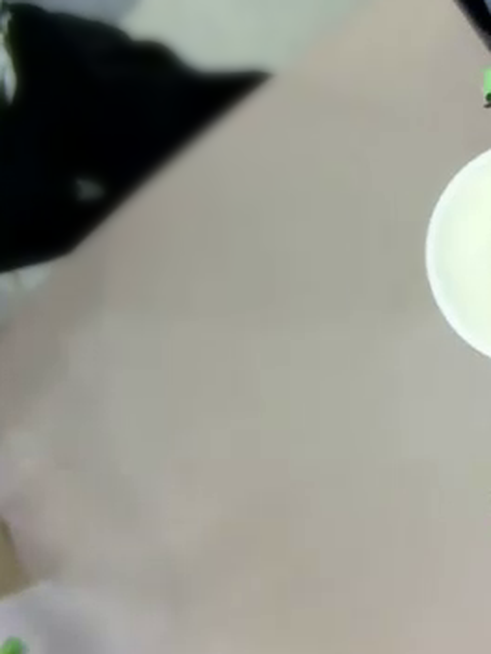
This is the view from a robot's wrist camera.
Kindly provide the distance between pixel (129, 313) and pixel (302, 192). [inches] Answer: A straight line from pixel (129, 313) to pixel (302, 192) would be 7.8 inches long.
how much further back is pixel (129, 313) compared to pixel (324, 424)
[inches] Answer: The extra depth of pixel (129, 313) over pixel (324, 424) is 4.4 inches.
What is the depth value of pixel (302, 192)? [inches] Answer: The scene depth at pixel (302, 192) is 19.0 inches.
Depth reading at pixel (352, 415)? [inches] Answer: From the lens, pixel (352, 415) is about 18.3 inches away.
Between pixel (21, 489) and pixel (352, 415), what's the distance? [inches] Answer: The 3D distance between pixel (21, 489) and pixel (352, 415) comes to 16.5 inches.
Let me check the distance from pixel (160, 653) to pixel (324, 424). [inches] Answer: The estimated distance from pixel (324, 424) to pixel (160, 653) is 11.9 inches.
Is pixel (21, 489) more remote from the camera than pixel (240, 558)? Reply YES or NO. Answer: YES
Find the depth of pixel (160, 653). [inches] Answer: Pixel (160, 653) lies at roughly 23.4 inches from the camera.
